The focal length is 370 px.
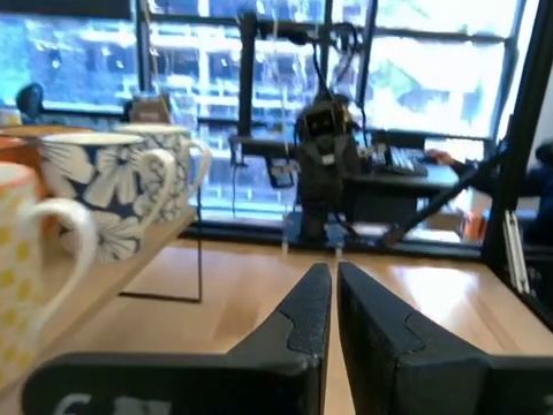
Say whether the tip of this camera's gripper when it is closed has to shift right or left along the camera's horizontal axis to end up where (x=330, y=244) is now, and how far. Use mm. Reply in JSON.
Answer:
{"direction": "right", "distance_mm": 92}

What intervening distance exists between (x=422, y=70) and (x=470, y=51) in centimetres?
40.2

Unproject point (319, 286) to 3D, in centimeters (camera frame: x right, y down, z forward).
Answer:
(1.0, 1.9, 8.7)

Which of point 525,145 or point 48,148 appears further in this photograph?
point 525,145

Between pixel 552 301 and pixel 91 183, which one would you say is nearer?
pixel 91 183

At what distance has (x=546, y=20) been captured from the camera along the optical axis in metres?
0.587

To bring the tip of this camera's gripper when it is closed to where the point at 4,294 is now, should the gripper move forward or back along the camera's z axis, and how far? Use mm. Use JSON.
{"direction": "forward", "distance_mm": 80}

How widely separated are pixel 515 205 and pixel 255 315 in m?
0.535

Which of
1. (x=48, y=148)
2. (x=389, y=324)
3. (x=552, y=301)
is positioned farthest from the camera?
(x=552, y=301)

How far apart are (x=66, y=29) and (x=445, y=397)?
3.578 meters

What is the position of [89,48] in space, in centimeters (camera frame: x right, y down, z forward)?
(-144.4, -122.6, 295.5)

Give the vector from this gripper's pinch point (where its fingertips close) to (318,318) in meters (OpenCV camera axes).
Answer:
(-0.008, 0.001, -0.039)

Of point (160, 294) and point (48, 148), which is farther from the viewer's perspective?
point (160, 294)

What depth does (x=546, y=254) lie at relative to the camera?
727 millimetres

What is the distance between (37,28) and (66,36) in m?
0.216

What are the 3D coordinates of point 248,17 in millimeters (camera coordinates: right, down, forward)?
(-91, -619, 1224)

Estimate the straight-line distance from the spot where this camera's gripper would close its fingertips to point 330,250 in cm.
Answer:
64.5

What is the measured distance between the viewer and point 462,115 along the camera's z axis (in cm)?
306.9

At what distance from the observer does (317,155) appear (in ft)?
1.862

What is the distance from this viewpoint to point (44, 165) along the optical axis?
30.7 centimetres

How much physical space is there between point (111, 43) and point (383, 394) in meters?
3.412

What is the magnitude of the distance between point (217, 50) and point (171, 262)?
2.643 meters

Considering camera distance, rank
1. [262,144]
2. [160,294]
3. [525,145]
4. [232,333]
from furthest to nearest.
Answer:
[262,144] > [525,145] > [160,294] > [232,333]

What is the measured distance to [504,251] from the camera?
0.708 meters

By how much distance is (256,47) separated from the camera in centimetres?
128.5

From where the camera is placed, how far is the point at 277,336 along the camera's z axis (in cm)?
6.3

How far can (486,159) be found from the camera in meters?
0.687
